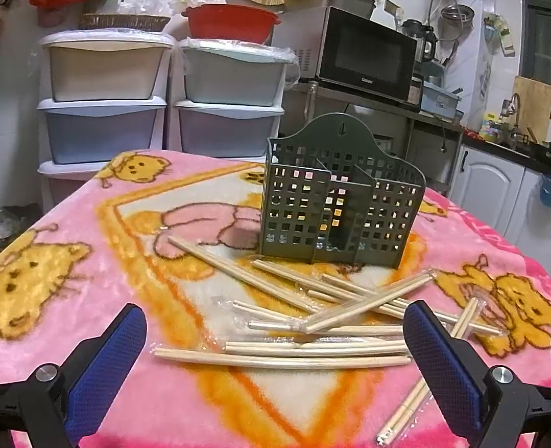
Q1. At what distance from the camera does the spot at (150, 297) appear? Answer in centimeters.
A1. Approx. 25.3 centimeters

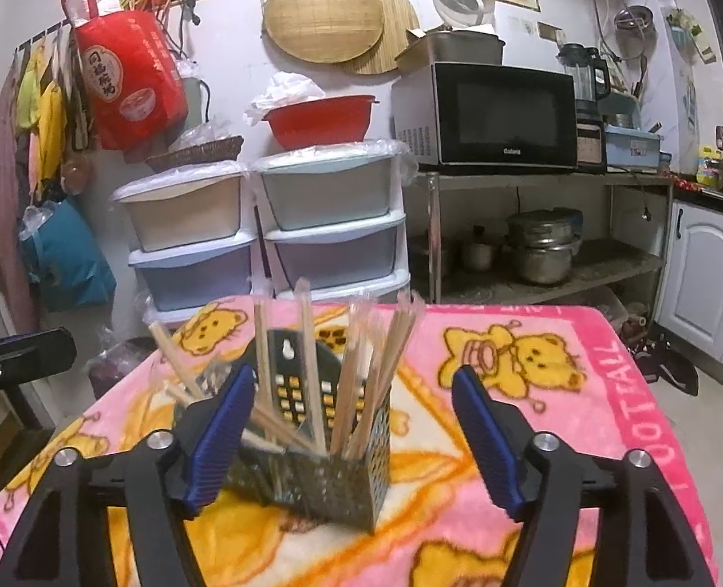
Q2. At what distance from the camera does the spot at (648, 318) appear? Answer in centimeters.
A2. Approx. 118.9 centimeters

